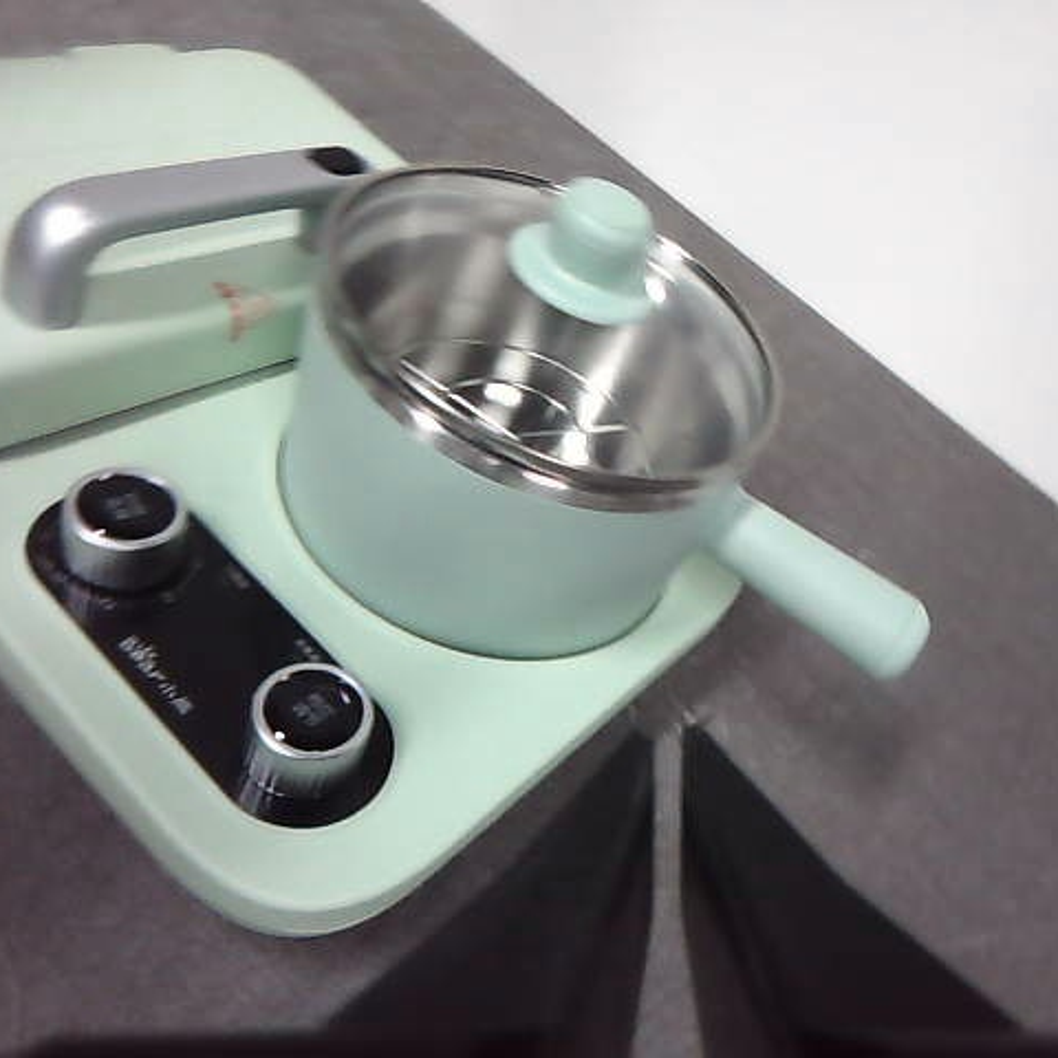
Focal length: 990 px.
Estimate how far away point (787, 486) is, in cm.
57.3
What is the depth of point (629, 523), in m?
0.299
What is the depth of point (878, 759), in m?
0.459
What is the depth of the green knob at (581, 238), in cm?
29.9
